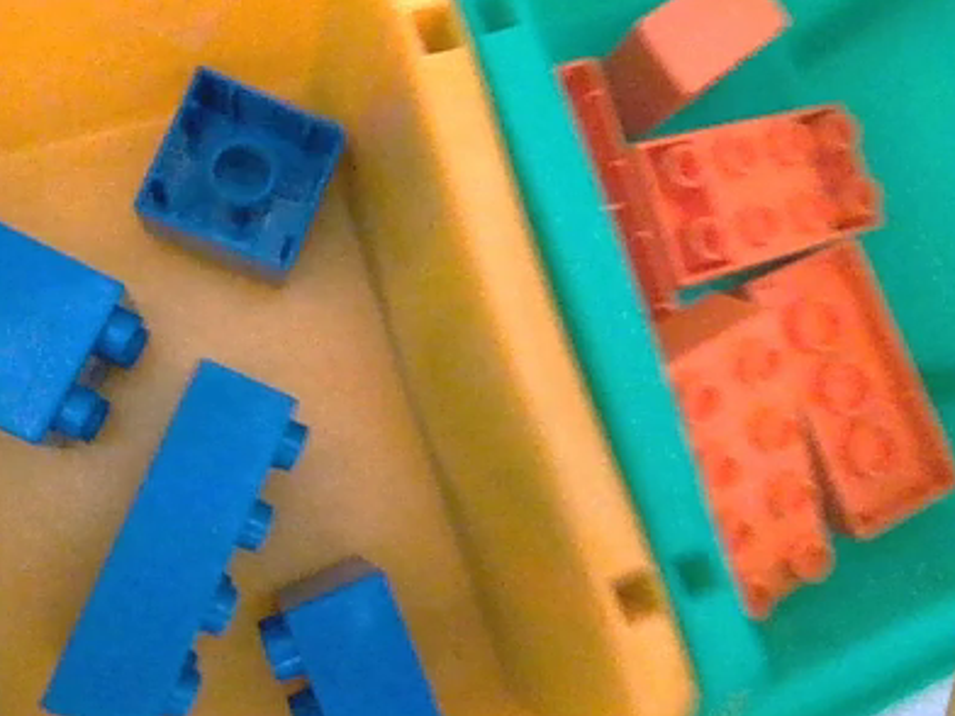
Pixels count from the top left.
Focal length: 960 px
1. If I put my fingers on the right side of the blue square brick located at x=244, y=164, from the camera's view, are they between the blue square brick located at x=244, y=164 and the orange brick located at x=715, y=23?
yes
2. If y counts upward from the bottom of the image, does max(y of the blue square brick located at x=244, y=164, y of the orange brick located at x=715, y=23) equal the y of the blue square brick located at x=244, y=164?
no
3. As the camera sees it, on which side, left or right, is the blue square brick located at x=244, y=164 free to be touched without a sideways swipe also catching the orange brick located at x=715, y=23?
left
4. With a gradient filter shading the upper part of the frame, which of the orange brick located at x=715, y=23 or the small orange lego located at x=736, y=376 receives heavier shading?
the orange brick
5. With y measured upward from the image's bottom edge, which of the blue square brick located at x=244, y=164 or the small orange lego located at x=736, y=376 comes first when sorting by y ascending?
the small orange lego
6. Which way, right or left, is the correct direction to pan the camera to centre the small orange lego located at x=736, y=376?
right
